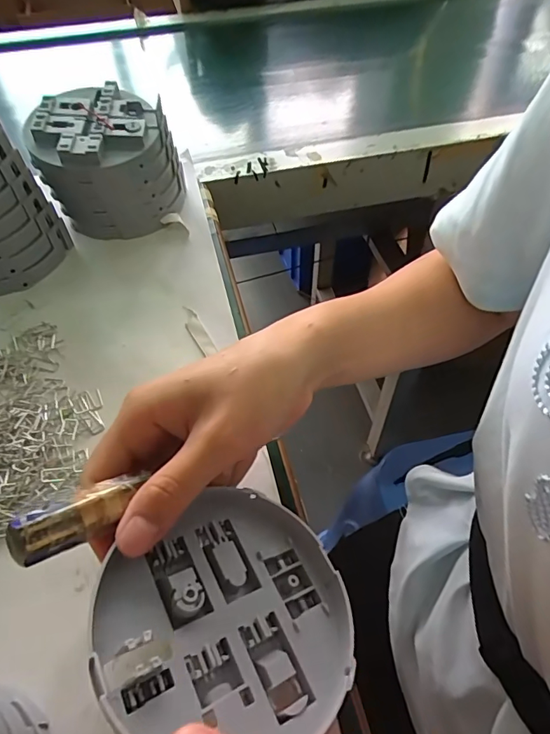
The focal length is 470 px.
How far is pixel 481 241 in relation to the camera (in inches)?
11.05

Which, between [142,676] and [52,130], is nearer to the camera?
[142,676]

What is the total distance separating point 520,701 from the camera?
10.25 inches

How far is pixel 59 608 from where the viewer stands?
23.2 cm

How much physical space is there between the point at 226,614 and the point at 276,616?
0.075 ft

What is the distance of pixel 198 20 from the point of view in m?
0.74

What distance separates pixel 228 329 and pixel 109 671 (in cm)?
22.2

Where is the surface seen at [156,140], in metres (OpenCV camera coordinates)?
(-0.095, -0.182, 0.380)

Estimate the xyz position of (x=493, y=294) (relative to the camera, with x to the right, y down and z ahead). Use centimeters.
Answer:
(14.0, -4.6, 30.4)

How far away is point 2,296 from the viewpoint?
366 mm

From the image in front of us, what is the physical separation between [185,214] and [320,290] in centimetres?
83.5

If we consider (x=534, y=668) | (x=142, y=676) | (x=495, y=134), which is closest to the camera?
(x=142, y=676)

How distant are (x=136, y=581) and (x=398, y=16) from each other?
0.96 m

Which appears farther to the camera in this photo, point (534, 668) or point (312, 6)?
point (312, 6)

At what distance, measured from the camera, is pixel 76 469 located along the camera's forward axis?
0.28 metres

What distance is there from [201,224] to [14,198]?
146 millimetres

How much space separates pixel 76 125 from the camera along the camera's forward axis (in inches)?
14.10

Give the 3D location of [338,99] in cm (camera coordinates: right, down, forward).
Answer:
(14.0, -58.9, 104.2)

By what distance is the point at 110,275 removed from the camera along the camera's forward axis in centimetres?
38.1

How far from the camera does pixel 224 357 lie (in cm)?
22.1

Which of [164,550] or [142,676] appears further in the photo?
[164,550]

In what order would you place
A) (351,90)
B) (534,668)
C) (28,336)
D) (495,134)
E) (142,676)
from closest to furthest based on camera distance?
(142,676) → (534,668) → (28,336) → (495,134) → (351,90)

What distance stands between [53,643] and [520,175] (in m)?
0.33
